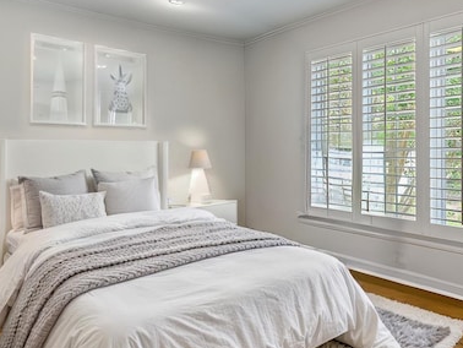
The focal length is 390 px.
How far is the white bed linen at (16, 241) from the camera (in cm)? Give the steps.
Opposite edges: (27, 230), (6, 259)
Actual size ≈ 28.2 cm
Apparent size = sqrt((27 - 6)^2 + (259 - 230)^2) = 36 px
Depth = focal length * actual size / apparent size = 390 * 28.2 / 36 = 305.5 cm
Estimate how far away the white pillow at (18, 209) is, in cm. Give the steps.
Opposite edges: (16, 183), (18, 229)
Actual size ≈ 38.5 cm
Apparent size = sqrt((18 - 16)^2 + (229 - 183)^2) = 46 px
Depth = focal length * actual size / apparent size = 390 * 38.5 / 46 = 326.4 cm
